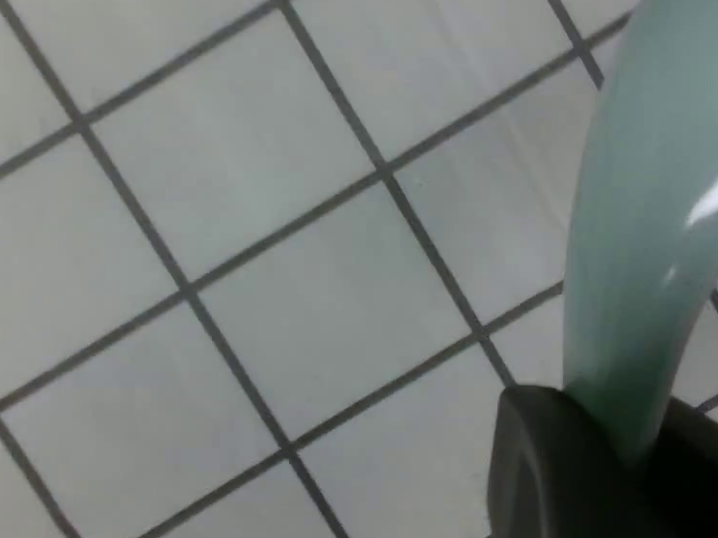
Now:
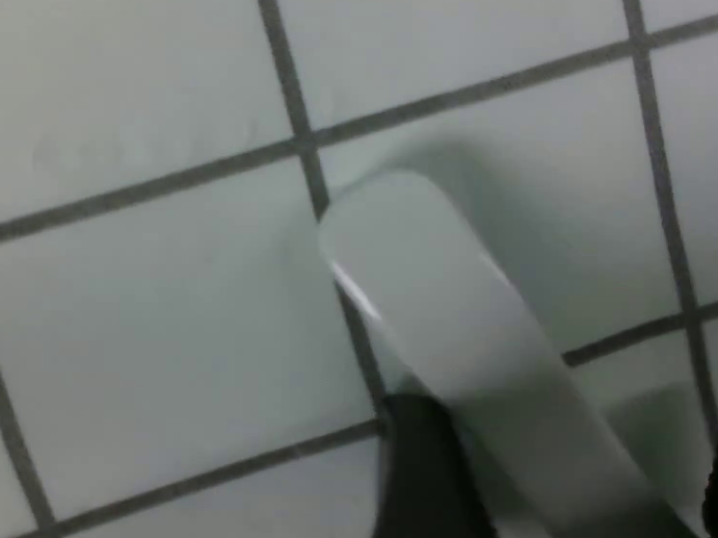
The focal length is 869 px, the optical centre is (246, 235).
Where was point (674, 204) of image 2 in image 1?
[342, 87]
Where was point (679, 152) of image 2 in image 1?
[334, 52]
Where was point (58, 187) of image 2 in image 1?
out of view
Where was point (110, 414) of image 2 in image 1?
[7, 316]
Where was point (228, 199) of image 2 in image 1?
[41, 162]
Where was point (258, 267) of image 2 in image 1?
[74, 199]
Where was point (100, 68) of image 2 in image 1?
out of view
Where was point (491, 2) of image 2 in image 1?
out of view
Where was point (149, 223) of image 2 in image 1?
out of view
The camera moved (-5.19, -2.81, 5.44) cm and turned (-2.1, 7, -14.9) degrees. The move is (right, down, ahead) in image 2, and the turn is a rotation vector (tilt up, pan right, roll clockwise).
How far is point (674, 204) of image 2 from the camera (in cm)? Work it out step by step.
In image 1: (342, 87)
Lens distortion: small
With the camera's turn undone = (342, 87) rotated by (2.1, -7, 14.9) degrees = (276, 72)
Disparity in x = 276 - 674 = -398 px
Pixels from centre = 276 - 246 = 30 px
Depth = (focal length × move right - pixels from centre × move ahead) / disparity = (869 × (-5.19) - 30 × 5.44) / (-398) = (-4510.11 - 163.2) / (-398) = -4673.31 / (-398) = 11.7 cm
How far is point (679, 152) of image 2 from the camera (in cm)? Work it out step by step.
In image 1: (334, 52)
Lens distortion: small
With the camera's turn undone = (334, 52) rotated by (2.1, -7, 14.9) degrees = (277, 36)
Disparity in x = 277 - 679 = -402 px
Pixels from centre = 277 - 246 = 31 px
Depth = (focal length × move right - pixels from centre × move ahead) / disparity = (869 × (-5.19) - 31 × 5.44) / (-402) = (-4510.11 - 168.64) / (-402) = -4678.75 / (-402) = 11.6 cm
